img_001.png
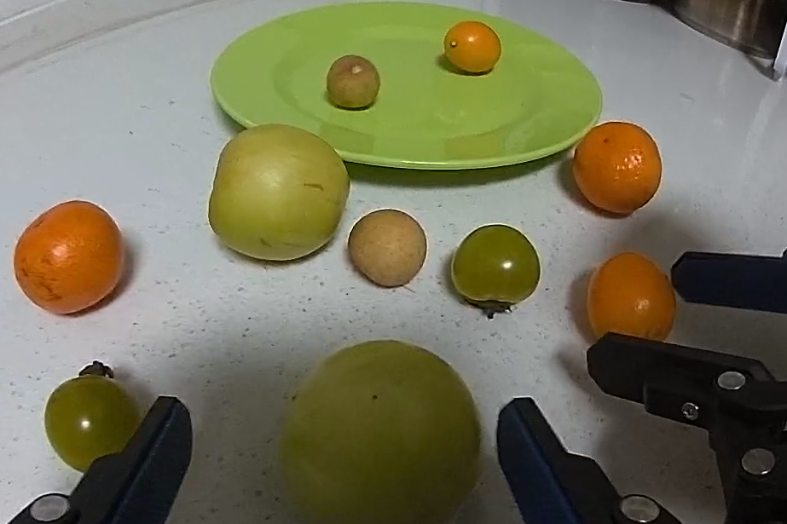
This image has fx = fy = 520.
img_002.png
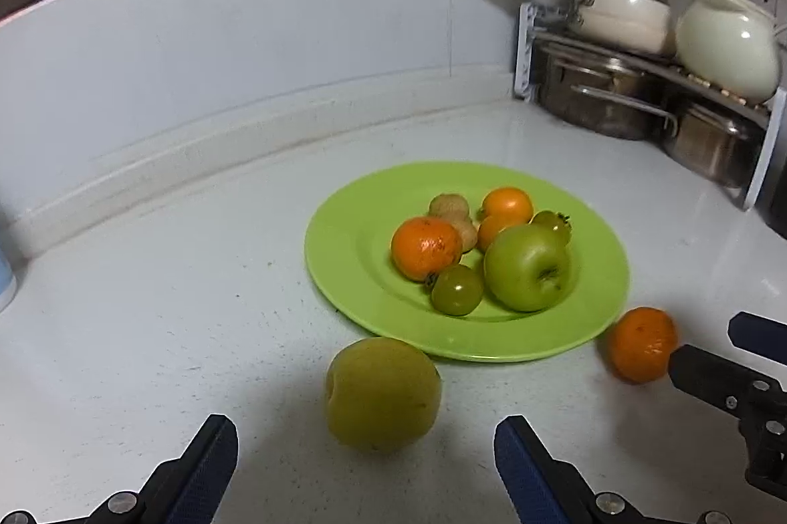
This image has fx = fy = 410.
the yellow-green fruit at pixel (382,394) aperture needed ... 2 inches
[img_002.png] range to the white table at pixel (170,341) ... 9 inches
